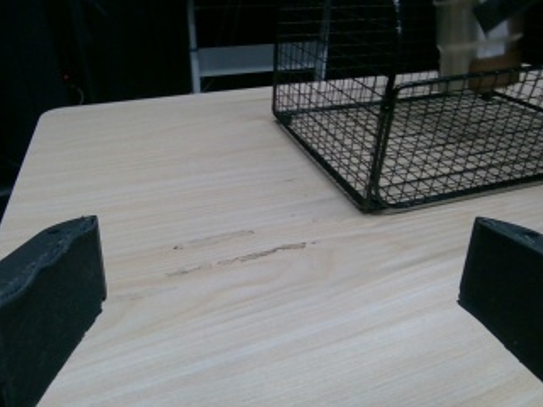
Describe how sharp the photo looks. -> Slightly soft and grainy.
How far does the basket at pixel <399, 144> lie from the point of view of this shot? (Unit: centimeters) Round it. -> 39 cm.
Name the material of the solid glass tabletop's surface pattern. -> It's not glass; it has a wood-grain look.
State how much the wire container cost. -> I can't tell its price from a photo.
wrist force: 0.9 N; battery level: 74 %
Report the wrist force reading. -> 0.9 N
